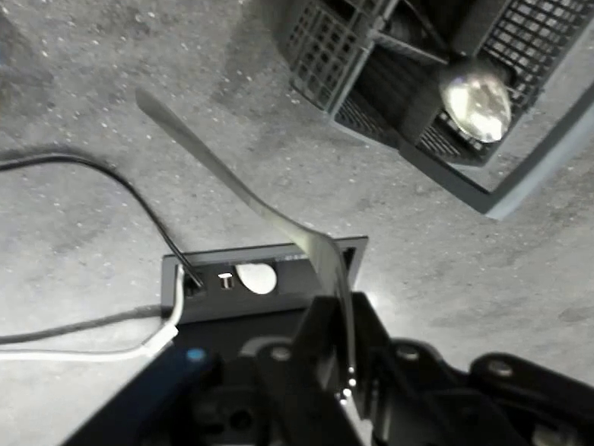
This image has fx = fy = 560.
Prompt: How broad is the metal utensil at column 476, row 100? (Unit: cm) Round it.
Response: 4 cm

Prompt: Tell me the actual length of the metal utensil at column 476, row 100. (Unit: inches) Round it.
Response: 2 in

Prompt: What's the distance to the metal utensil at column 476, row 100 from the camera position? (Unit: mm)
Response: 353 mm

